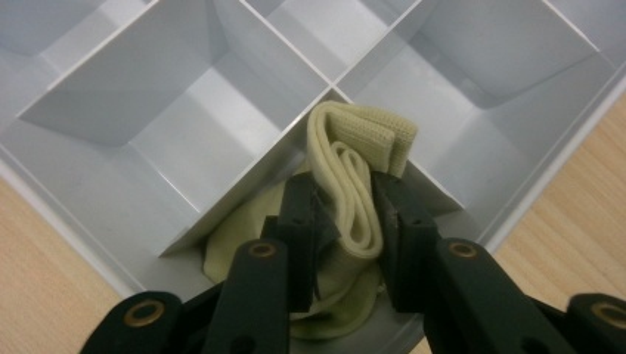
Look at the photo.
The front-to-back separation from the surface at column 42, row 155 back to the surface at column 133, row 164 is 5.5cm.
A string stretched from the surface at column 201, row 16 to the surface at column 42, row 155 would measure 7.5cm.
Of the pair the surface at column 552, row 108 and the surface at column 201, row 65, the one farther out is the surface at column 201, row 65.
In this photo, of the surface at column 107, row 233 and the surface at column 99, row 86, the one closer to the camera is the surface at column 107, row 233.
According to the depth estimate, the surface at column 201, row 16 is 12.6cm from the camera.
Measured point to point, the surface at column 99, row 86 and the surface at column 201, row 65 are 5.0cm apart.
